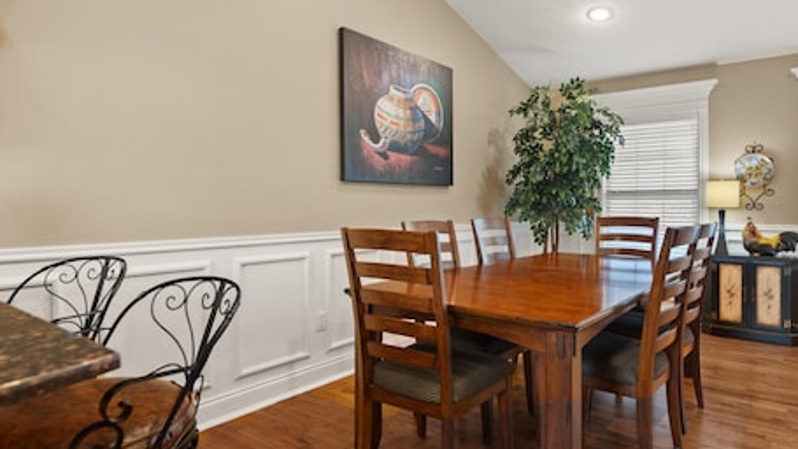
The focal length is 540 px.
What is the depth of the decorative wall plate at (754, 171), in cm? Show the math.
Edges: (733, 170), (774, 170)
Physical span: about 33.3 cm
Span in the image = 774 - 733 = 41 px
Distance from the camera = focal length * physical span / span in the image = 540 * 33.3 / 41 = 438.6 cm
